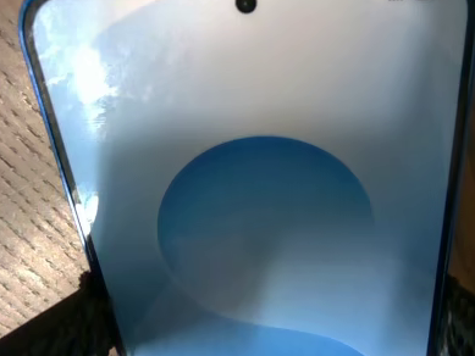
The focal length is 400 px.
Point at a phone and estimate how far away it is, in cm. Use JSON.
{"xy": [254, 88], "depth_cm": 6.7}
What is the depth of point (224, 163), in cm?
7.3
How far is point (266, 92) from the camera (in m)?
0.07
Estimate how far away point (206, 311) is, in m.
0.09
